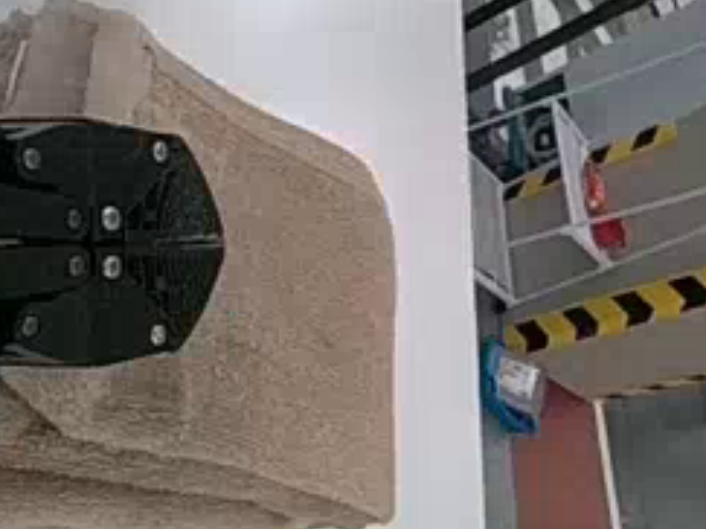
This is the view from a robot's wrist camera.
Q: I want the one farther from the camera, the spot at (597, 446) or the spot at (167, 306).
A: the spot at (597, 446)
Q: Guess how far the spot at (373, 18) is from the lens. Roughly is fine.
A: 52 cm
Q: Depth-wise, the spot at (184, 286) or the spot at (646, 440): which comes first?
A: the spot at (184, 286)
Q: please estimate depth for the spot at (457, 50)
Roughly is fine.
A: 62 cm
Q: how far away is the spot at (303, 53) from the camera in this shot
Roughly is fine.
A: 43 cm
Q: Could you tell me how far apart the spot at (457, 50) and the spot at (597, 446) really are? Roughly is fine.
A: 257 cm
